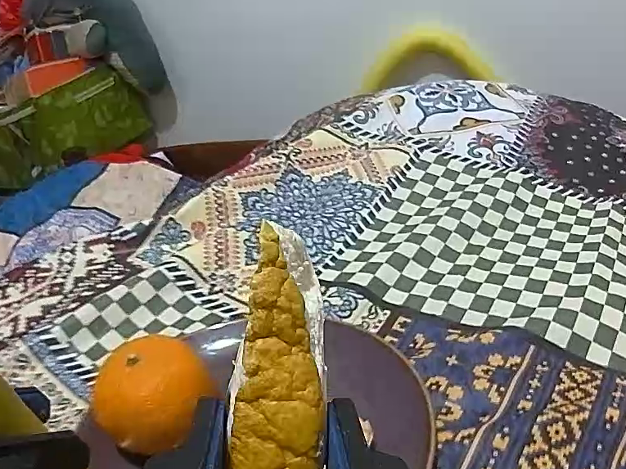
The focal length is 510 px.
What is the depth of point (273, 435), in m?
0.109
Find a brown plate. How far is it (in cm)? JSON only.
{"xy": [367, 372], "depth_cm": 26.8}
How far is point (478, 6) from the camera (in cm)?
105.3
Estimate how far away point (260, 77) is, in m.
1.465
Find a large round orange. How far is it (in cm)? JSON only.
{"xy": [150, 386], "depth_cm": 24.0}
